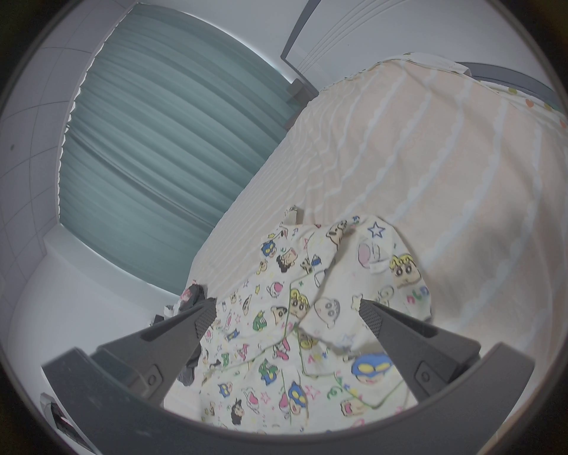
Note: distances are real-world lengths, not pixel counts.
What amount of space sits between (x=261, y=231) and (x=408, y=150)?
457 millimetres

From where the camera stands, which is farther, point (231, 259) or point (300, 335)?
point (231, 259)

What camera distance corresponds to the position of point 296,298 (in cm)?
23.8

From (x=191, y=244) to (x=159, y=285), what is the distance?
1151 mm

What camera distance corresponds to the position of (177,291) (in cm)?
214.9

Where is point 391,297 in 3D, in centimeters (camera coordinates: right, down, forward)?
(12.7, 8.3, 14.8)

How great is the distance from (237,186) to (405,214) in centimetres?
157.5

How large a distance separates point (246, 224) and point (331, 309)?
57.9cm

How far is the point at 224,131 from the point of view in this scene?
123.8cm

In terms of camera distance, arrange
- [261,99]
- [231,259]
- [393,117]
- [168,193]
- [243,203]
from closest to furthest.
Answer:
[393,117], [231,259], [243,203], [261,99], [168,193]

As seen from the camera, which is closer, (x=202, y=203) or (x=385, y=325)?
(x=385, y=325)

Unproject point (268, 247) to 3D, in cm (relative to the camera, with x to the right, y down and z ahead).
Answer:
(-4.0, 5.0, 39.4)

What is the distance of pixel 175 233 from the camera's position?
5.379ft

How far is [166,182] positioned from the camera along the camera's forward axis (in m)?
1.329

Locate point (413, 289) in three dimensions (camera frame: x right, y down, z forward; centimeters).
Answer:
(14.1, 6.6, 12.8)

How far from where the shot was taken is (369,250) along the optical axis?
0.198 metres

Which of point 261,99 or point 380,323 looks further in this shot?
point 261,99

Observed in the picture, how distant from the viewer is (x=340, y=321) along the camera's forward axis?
17.5 centimetres

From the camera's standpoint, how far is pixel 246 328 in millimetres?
318

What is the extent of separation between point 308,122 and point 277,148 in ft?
1.777

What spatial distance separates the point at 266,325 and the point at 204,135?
1.584 m

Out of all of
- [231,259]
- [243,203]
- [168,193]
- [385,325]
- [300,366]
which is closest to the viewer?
[385,325]

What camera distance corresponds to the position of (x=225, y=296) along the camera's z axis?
488 mm
